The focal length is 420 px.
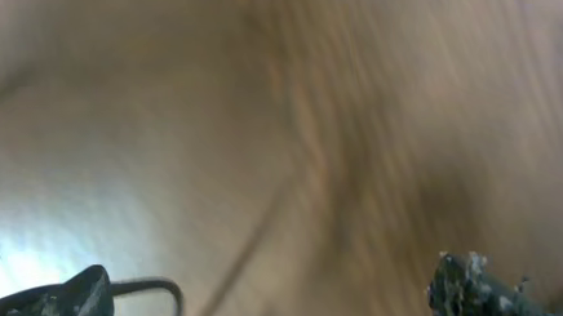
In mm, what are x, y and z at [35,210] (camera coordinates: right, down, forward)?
(-148, 32, 244)

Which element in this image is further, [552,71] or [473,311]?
[552,71]

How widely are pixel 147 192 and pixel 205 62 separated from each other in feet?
0.312

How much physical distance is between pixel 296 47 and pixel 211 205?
12.6 cm

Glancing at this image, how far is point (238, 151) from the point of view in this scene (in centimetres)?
27.7

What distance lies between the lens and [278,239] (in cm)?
27.4

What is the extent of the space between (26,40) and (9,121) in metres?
0.054

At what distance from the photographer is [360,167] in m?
0.294

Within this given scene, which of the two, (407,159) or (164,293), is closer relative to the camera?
(164,293)

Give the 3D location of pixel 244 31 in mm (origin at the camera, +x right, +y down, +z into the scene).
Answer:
(-26, -89, 291)

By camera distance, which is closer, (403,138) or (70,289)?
(70,289)

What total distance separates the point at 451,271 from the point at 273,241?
19.1 cm

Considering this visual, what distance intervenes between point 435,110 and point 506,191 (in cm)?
8.0

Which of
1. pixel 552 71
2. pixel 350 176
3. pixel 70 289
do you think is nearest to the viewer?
pixel 70 289

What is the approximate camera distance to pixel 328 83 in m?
0.299

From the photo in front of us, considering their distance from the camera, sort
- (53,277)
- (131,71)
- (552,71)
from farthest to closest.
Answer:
(552,71)
(131,71)
(53,277)

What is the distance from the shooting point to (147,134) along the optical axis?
26.5 cm

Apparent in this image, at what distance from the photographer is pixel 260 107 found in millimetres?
285

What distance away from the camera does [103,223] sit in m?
0.252

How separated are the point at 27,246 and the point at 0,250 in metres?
0.015

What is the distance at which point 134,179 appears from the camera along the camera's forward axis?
0.852 feet

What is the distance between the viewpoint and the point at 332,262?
280 mm

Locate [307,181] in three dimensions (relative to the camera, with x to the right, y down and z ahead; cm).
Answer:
(1.7, 1.6, 28.4)
